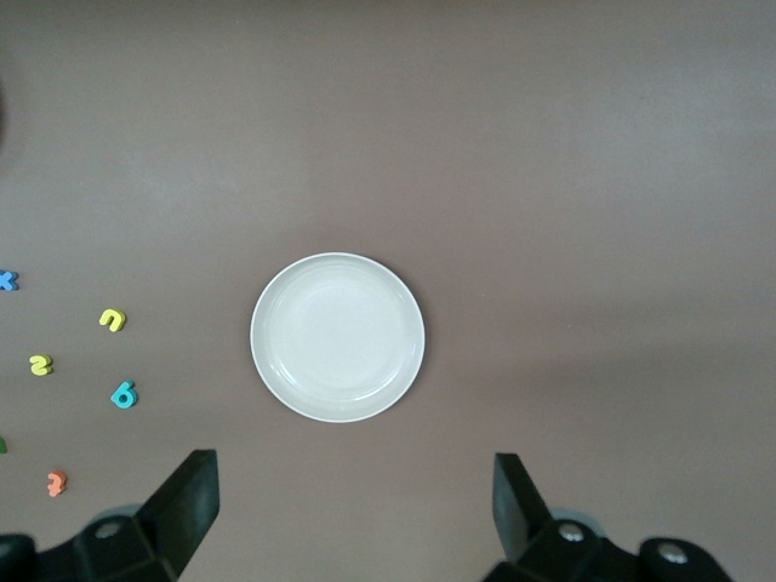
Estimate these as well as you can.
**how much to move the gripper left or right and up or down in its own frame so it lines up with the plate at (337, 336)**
0.049m left, 0.037m down

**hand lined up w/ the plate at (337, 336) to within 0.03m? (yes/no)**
no

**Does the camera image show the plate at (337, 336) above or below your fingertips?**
above

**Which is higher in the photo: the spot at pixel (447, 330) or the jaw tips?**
the spot at pixel (447, 330)

